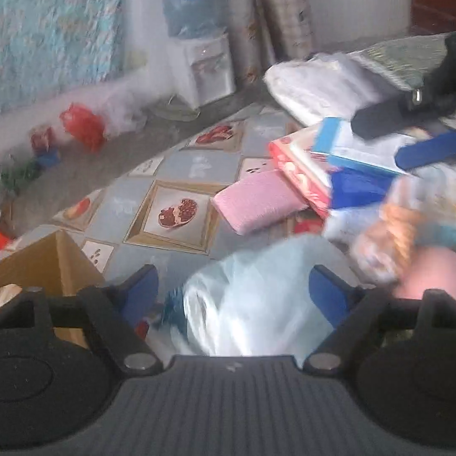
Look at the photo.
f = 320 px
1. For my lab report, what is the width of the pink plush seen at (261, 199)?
0.101 m.
